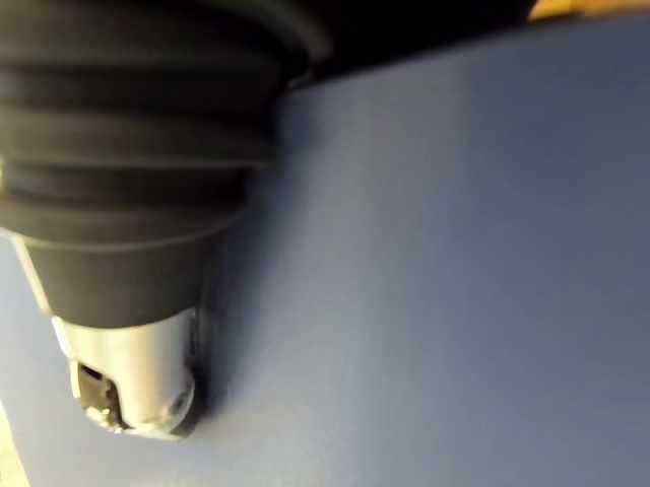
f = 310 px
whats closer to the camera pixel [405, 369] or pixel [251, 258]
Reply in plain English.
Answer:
Pretty sure it's pixel [405, 369].
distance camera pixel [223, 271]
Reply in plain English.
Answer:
Roughly 0.084 metres.
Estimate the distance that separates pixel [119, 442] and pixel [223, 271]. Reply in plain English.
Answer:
~0.155 metres
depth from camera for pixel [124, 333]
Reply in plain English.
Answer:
Maybe 0.078 metres.
